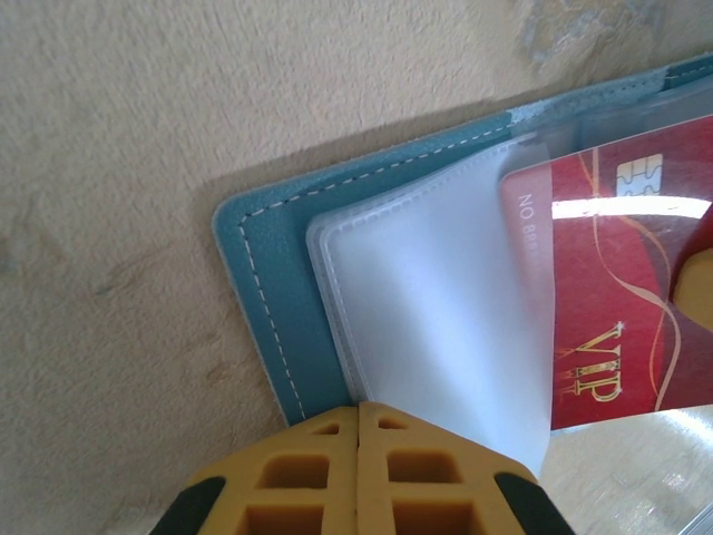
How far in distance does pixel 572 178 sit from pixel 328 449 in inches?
2.70

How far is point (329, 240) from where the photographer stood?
0.072 meters

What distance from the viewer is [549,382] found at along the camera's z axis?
0.112 metres

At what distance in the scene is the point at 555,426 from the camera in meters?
0.122

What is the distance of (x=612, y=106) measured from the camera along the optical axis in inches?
3.61

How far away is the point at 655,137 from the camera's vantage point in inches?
3.24

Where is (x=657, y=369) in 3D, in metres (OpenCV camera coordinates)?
(0.079, 0.027, 0.111)

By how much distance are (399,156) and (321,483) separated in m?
0.058

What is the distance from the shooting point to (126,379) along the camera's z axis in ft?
0.231

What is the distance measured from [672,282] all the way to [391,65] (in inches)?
3.20

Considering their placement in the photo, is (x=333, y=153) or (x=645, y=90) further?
(x=645, y=90)

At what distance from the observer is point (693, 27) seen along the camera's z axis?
101 millimetres

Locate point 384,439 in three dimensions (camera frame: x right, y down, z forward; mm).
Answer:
(6, 30, 74)

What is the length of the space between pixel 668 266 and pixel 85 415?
0.393 ft

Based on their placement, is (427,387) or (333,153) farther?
(427,387)

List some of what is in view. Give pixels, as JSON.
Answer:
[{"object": "clear sleeve", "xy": [435, 323]}]

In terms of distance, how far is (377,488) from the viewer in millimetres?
60

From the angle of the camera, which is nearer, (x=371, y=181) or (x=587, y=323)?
(x=371, y=181)
